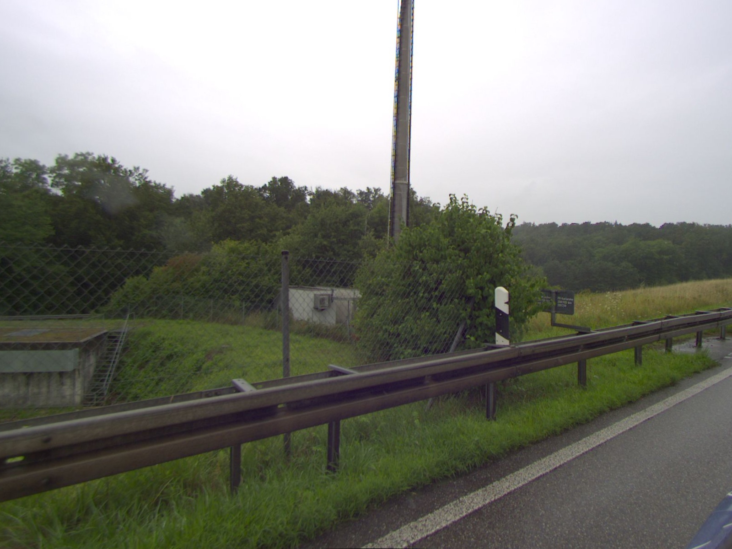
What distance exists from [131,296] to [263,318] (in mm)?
12932

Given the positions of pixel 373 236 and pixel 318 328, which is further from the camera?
pixel 373 236

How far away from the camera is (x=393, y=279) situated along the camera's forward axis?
6.57 meters

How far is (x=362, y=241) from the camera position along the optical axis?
138 feet

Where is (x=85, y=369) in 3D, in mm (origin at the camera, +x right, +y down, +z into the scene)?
(-14367, 4678, 23743)

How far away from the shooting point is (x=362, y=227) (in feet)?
143

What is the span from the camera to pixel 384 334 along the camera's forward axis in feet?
22.9

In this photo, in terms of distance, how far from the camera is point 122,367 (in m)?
25.8

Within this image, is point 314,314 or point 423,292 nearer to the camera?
point 423,292

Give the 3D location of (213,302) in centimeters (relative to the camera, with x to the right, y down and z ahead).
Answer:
(-1112, 197, 3358)

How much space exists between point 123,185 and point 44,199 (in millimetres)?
9988

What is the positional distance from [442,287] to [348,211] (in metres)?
39.2

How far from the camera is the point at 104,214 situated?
194ft

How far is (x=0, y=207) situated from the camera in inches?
1846

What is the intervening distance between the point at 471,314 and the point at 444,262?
712mm

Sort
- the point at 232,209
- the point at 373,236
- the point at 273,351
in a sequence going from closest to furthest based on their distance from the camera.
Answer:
the point at 273,351
the point at 373,236
the point at 232,209

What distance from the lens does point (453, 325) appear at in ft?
18.6

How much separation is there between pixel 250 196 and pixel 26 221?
91.6ft

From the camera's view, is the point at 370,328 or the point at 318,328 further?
the point at 318,328

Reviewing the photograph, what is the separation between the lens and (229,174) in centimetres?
7111

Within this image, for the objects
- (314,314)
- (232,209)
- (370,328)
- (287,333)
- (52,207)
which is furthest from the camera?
(232,209)

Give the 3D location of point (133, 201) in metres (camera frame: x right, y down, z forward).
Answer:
(-31.58, -9.56, 62.58)

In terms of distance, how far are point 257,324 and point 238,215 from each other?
131 ft
